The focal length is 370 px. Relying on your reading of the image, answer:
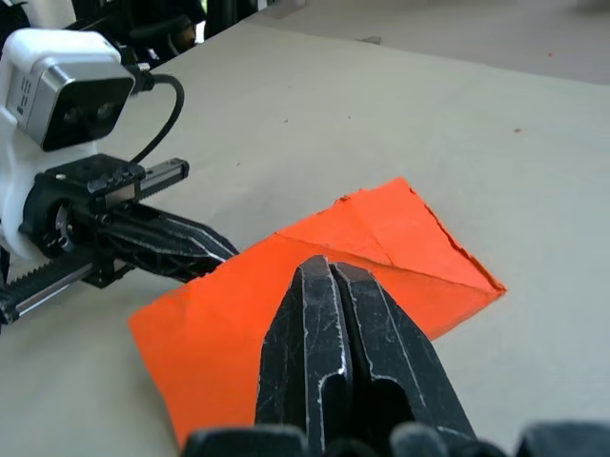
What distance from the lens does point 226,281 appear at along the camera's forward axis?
6.69 inches

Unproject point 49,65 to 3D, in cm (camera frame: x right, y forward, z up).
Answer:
(-10.5, 14.9, 6.5)

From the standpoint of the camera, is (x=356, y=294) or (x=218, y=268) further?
(x=218, y=268)

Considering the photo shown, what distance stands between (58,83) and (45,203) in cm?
5.9

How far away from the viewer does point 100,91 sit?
6.65 inches

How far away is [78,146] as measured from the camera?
0.614ft

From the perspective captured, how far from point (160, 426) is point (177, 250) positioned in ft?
0.262

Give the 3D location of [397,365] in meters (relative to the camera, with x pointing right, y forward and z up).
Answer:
(0.015, 0.061, -0.023)

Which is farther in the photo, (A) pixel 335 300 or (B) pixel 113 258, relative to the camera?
(B) pixel 113 258

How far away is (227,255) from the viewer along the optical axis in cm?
17.3

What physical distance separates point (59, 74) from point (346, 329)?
0.523ft

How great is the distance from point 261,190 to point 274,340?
8.90 inches

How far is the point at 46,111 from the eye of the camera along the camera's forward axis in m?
0.157

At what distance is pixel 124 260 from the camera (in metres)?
0.180

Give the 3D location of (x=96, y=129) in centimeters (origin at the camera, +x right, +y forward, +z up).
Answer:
(-10.6, 18.4, 4.8)

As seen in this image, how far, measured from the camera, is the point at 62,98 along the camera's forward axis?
0.509 feet

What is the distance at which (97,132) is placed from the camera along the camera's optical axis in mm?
186

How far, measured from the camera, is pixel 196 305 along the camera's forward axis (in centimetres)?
16.6

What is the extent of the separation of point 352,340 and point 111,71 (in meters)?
0.170

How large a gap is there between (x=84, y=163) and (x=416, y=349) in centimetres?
18.5
